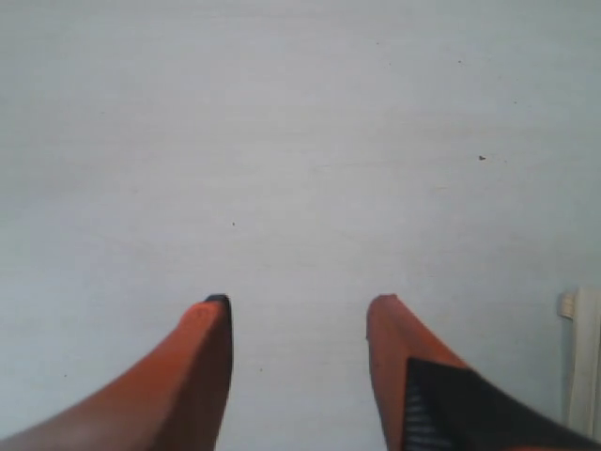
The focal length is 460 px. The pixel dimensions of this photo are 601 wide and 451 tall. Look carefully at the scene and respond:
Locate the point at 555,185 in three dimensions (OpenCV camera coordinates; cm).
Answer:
(22.4, -1.7, 40.7)

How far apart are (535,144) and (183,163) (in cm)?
31.2

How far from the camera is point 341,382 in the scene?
1.076 feet

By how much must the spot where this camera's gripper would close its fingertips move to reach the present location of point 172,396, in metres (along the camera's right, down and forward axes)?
(-0.021, -0.002, -0.048)

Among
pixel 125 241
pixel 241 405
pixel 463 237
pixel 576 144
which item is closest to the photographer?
pixel 241 405

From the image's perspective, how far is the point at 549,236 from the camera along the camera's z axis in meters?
0.388

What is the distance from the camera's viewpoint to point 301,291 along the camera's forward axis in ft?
1.146

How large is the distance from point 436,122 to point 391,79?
0.059m

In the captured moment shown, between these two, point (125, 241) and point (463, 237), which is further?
point (463, 237)

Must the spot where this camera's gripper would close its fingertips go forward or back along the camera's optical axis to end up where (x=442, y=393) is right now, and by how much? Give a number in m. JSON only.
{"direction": "back", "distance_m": 0.045}

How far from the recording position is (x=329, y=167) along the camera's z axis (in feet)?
1.283

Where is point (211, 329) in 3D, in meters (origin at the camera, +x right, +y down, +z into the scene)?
(-0.018, 0.026, 0.095)

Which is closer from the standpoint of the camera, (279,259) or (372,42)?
(279,259)

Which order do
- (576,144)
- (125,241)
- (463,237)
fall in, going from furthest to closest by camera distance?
(576,144), (463,237), (125,241)

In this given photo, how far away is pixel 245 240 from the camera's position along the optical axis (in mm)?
360

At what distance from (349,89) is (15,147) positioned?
0.926ft

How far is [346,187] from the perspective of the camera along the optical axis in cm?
38.6

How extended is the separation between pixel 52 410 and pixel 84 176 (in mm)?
168

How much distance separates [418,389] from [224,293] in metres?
0.276

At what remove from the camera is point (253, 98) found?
40.9 cm

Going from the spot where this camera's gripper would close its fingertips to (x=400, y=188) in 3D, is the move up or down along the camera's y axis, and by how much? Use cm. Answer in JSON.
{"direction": "up", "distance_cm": 4.6}

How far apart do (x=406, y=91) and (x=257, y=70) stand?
0.452 feet

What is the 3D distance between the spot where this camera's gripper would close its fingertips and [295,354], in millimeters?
225

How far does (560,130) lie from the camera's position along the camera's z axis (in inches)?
16.95

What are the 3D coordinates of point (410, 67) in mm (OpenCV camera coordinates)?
(106, -130, 440)

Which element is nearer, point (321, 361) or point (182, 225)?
point (321, 361)

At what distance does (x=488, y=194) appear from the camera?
39.7 cm
